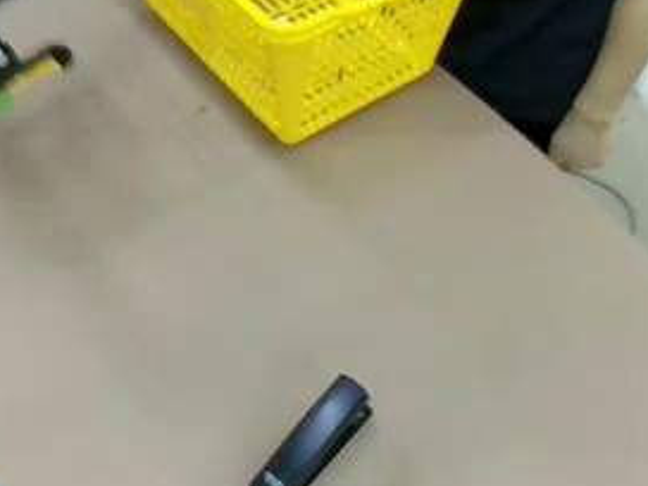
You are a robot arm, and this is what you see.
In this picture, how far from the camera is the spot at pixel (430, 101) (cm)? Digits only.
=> 88.2
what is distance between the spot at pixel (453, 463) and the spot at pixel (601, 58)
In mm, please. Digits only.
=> 573
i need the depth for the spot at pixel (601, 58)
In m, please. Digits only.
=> 1.004
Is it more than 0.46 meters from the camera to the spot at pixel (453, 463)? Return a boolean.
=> true
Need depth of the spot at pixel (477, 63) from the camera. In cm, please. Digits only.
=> 105.4
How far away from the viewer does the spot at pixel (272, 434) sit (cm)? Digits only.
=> 67.8
